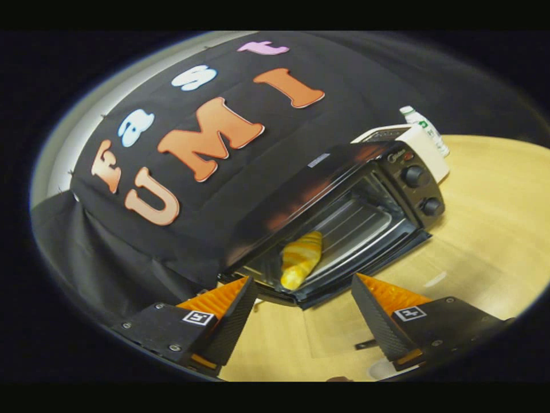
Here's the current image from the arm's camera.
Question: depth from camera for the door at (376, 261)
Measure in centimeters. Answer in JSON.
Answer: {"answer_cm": 19.1}

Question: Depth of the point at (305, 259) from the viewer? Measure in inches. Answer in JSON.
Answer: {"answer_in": 10.3}

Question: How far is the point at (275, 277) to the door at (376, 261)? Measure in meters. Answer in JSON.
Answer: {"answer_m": 0.190}

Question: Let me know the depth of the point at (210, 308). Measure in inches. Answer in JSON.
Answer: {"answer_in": 3.0}

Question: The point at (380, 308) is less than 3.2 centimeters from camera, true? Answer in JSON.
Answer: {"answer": false}

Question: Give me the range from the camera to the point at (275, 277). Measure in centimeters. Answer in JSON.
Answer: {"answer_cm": 26.6}

